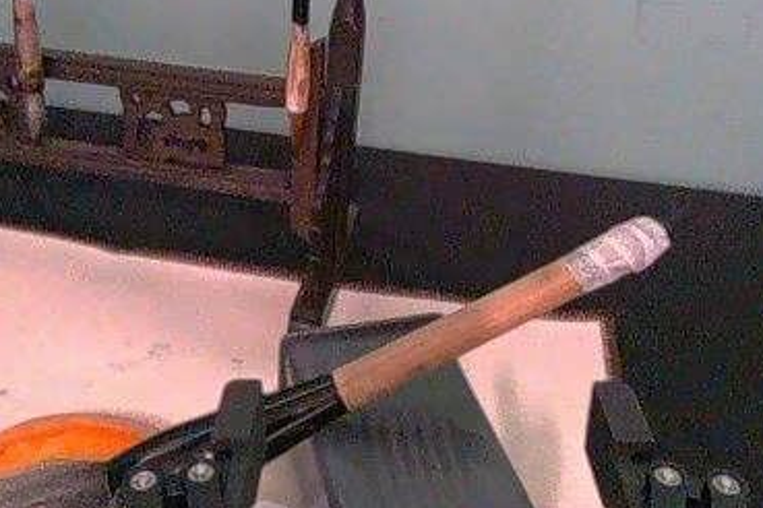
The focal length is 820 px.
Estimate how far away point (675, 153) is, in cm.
51.6
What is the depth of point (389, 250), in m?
0.431
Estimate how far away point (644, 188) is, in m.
0.512
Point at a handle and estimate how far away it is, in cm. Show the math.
Pixel: (635, 242)
Opposite edges: (339, 393), (664, 230)
Apparent span = √((664 - 339)² + (393 - 230)²) = 364 px
Physical span ≈ 11.5 cm
Distance = focal length × physical span / apparent span = 820 × 11.5 / 364 = 25.9 cm
